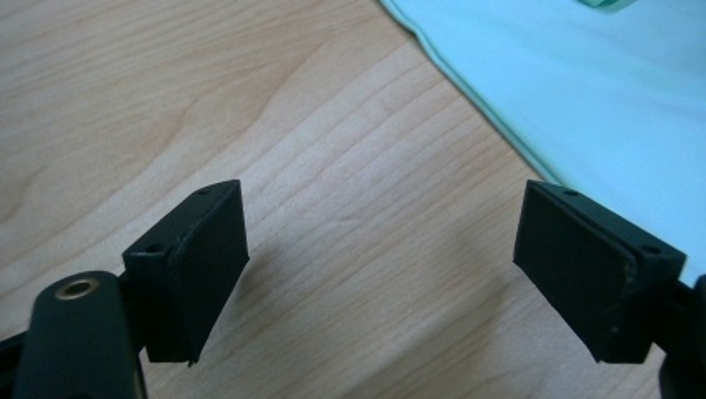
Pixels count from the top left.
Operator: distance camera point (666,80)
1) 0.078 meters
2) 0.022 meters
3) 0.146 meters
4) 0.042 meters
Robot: 3) 0.146 meters
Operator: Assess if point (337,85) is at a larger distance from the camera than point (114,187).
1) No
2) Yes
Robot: 2) Yes
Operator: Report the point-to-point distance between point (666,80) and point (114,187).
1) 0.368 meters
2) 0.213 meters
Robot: 2) 0.213 meters
